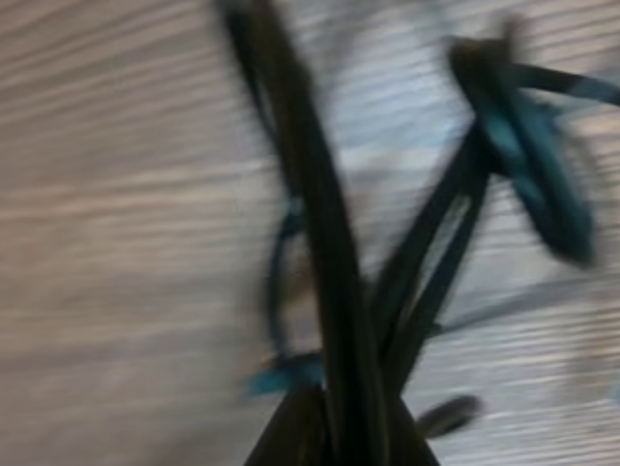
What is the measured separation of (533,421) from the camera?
0.277m

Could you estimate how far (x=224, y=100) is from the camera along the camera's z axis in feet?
0.938

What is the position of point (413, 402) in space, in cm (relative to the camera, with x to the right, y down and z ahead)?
(4.7, 7.5, 27.9)

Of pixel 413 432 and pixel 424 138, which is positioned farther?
pixel 424 138

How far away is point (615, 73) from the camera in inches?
10.86

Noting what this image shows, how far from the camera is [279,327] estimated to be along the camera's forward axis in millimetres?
283

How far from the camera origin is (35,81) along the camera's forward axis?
29.1cm

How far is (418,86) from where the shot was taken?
281mm

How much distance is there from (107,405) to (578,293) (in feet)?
0.714

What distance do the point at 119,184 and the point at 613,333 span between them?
0.769ft

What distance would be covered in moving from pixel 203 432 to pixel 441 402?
0.107 metres

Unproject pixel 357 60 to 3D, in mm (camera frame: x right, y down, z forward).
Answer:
(22, -80, 283)

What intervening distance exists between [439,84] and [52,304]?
20.2 centimetres

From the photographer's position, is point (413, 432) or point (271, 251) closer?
point (413, 432)

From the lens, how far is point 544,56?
0.911 feet

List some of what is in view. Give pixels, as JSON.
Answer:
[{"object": "cables", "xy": [529, 153]}]

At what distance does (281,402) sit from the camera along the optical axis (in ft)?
0.928

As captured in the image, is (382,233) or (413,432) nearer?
(413,432)
